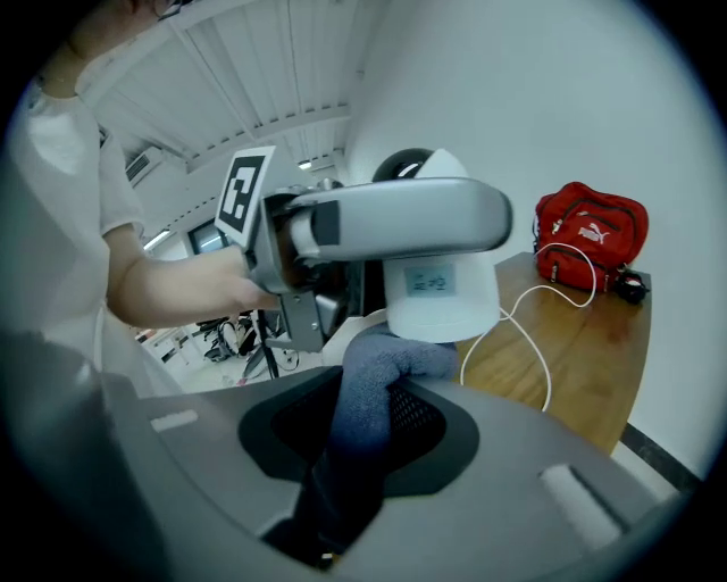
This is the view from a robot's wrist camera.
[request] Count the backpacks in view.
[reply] There is one backpack.
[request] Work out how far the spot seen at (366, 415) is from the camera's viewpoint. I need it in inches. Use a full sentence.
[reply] The distance between the lens and the spot seen at (366, 415) is 2.4 in.
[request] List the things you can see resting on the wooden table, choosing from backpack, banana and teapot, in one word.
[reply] Backpack
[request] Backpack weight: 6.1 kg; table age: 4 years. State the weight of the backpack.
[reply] 6.1 kg
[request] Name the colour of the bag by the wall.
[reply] The bag is red.
